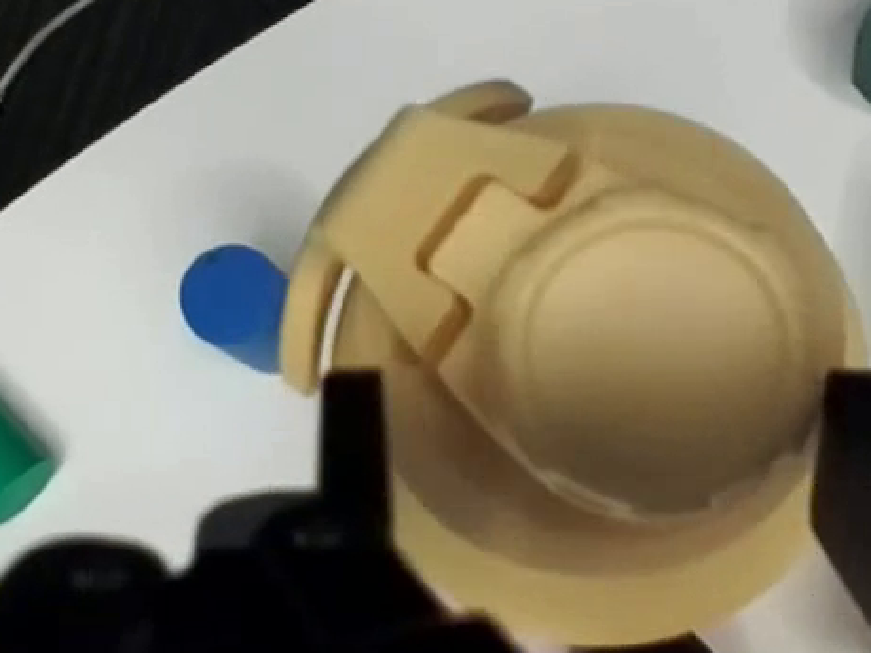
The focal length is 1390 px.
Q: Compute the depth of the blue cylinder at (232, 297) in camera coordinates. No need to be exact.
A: 38 cm
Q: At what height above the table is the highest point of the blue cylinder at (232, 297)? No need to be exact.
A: 5 cm
